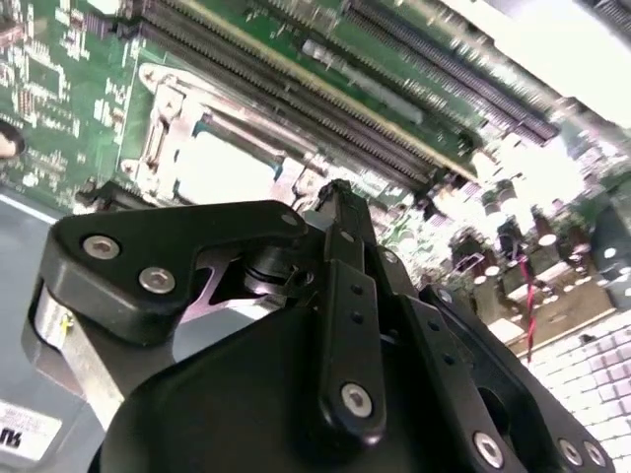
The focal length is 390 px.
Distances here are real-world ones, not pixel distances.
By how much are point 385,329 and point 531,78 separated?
0.11 m

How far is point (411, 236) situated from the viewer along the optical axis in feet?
0.63

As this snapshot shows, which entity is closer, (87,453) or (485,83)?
(485,83)

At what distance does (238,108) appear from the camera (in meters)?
0.17

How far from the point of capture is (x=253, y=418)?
62 mm

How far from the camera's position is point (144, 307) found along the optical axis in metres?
0.07

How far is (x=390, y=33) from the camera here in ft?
0.42

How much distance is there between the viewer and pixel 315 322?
0.282ft

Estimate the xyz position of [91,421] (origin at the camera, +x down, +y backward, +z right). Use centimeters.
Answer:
(9.0, -18.5, -10.7)

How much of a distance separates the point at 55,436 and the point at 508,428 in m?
0.19

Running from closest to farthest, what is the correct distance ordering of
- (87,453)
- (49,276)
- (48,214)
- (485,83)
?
(49,276)
(485,83)
(87,453)
(48,214)

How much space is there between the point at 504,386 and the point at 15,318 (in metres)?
0.22

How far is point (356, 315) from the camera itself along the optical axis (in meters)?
0.09

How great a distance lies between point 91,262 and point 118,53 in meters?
0.13

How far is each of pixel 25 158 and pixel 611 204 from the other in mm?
293

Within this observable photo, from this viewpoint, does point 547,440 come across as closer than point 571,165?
Yes

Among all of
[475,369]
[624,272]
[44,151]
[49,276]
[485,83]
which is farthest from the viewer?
[44,151]

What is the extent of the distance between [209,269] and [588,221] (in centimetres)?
16.8

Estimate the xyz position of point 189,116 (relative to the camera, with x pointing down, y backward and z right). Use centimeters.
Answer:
(-5.0, -16.8, -5.4)

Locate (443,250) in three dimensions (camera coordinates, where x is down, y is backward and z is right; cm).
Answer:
(0.9, -20.2, 6.7)

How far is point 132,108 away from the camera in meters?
0.18

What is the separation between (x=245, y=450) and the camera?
5.7 centimetres

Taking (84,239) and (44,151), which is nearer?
(84,239)
